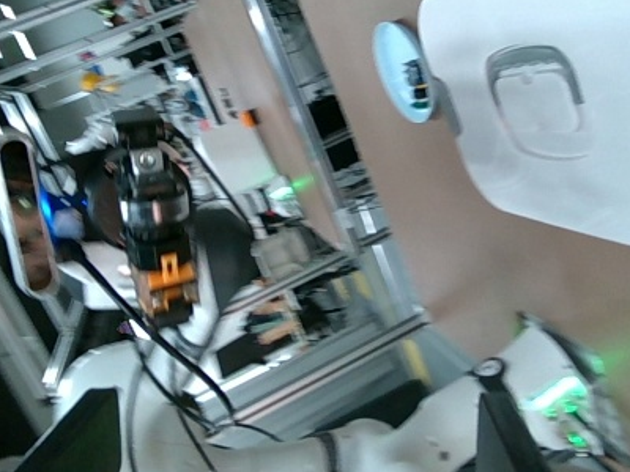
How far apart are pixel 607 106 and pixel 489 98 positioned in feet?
0.486

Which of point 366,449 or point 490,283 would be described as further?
point 490,283

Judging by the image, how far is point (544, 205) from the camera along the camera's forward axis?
1.741 feet

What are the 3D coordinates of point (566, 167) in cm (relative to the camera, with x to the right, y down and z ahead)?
(20.0, -5.4, 47.2)

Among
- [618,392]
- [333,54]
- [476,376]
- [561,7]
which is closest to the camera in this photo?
[561,7]

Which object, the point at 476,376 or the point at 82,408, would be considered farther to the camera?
the point at 476,376

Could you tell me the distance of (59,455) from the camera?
0.125 m

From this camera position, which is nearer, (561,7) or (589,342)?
(561,7)

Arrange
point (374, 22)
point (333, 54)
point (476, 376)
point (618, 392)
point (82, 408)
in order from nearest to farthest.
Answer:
1. point (82, 408)
2. point (618, 392)
3. point (476, 376)
4. point (374, 22)
5. point (333, 54)

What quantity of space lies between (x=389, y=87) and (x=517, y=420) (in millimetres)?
1031

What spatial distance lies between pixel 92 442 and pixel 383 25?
3.215 feet

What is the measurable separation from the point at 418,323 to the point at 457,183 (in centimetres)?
70.5

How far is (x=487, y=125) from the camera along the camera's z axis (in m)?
0.557

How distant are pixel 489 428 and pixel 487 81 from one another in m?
0.439

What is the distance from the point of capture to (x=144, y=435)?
0.675 meters

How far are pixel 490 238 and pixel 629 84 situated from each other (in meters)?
0.688

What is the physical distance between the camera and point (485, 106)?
1.782ft

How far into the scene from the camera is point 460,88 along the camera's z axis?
0.574 meters

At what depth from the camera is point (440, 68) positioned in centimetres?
59.3

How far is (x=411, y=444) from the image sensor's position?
0.872 m

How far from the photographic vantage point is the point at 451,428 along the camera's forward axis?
905 millimetres

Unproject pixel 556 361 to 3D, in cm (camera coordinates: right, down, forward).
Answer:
(38.4, 19.8, 96.5)

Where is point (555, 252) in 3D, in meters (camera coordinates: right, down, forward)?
(0.343, 0.023, 0.857)
